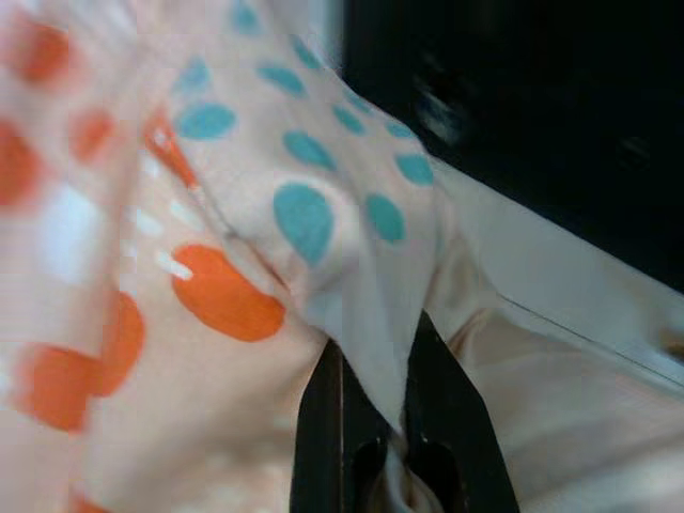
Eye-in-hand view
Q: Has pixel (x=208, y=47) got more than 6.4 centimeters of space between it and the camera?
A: yes
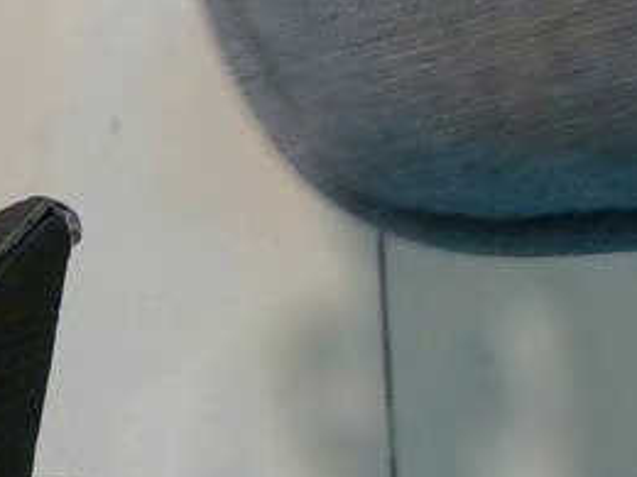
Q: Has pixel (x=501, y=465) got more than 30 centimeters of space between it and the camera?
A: yes
